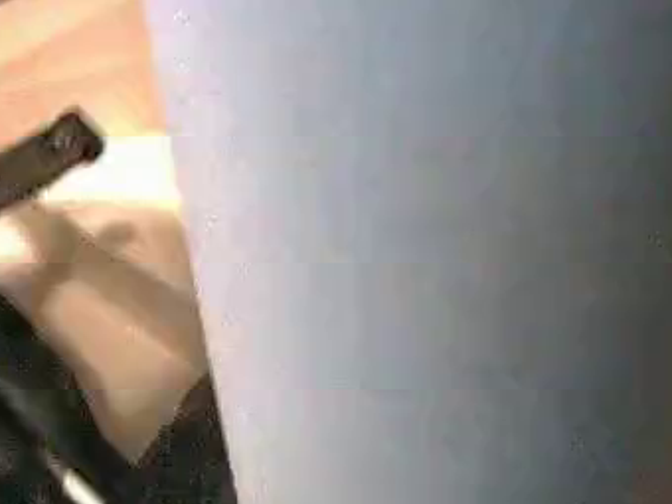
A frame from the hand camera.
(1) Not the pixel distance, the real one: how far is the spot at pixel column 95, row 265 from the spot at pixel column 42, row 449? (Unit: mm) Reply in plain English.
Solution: I'd say 102 mm.
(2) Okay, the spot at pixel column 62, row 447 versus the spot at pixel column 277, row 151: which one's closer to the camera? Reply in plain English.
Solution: The spot at pixel column 277, row 151 is closer.
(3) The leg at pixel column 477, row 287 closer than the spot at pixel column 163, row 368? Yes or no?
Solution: Yes
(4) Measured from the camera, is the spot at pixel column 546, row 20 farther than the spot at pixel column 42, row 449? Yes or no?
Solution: No
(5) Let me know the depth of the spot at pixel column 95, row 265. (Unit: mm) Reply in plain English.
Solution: Roughly 298 mm from the viewpoint.
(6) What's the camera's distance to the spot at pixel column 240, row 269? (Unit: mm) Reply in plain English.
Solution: About 53 mm from the camera.
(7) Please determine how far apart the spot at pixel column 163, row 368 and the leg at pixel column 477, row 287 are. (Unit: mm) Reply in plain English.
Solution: It's about 230 mm.
